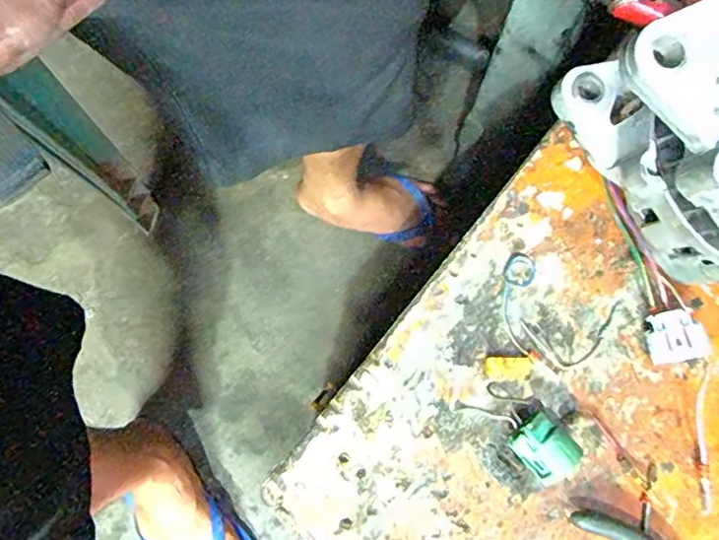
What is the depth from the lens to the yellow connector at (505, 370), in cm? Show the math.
Opposite edges: (483, 368), (532, 368)
True span across the view ≈ 2.6 cm
Span in the image = 532 − 483 = 49 px
Focal length ≈ 550 px
Depth = focal length × true span / span in the image = 550 × 2.6 / 49 = 29.2 cm
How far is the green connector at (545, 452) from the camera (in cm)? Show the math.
Opposite edges: (525, 422), (571, 475)
True span across the view ≈ 3.6 cm
Span in the image = √((571 − 525)² + (475 − 422)²) = 70 px
Depth = focal length × true span / span in the image = 550 × 3.6 / 70 = 28.3 cm
